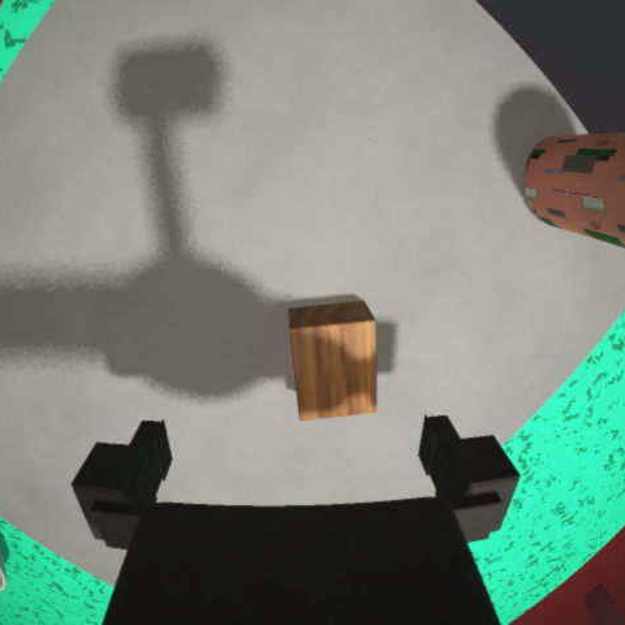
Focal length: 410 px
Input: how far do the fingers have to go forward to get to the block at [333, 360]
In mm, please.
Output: Still 38 millimeters.
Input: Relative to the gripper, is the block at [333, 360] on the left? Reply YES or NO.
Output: NO
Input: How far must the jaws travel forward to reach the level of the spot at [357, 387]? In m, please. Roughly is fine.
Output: 0.04 meters along the approach axis.
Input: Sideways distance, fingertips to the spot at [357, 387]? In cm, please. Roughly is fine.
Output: Roughly 3 centimeters to the right.
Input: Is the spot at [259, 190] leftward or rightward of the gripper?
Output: That's left.
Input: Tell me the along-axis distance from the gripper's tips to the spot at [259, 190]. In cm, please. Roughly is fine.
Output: I'd say 7 centimeters.
